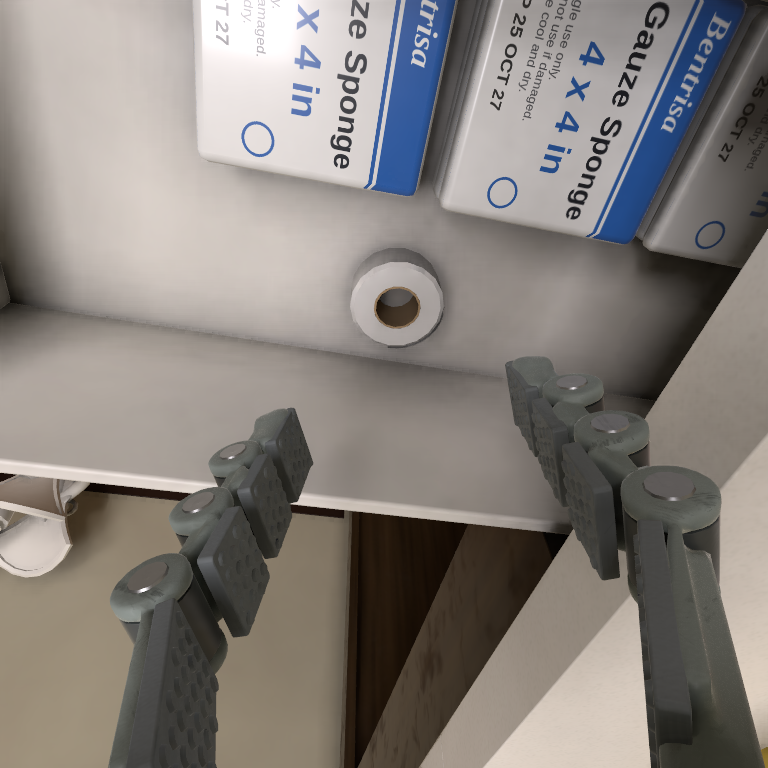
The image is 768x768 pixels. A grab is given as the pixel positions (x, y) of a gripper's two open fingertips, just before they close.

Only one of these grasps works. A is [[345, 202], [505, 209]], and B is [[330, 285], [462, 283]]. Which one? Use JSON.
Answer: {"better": "B", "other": "misses"}

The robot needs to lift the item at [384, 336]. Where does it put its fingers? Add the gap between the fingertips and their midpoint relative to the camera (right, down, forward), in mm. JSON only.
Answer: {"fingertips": [[323, 289], [466, 305]], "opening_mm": 85, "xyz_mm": [7, -50, 287]}

